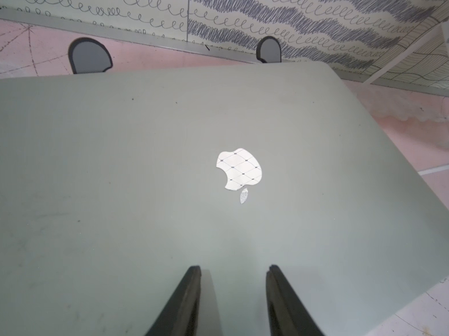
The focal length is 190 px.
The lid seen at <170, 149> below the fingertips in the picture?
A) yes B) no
B
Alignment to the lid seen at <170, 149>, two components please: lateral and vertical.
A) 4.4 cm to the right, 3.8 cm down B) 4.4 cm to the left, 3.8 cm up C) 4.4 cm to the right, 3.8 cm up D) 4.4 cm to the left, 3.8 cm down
B
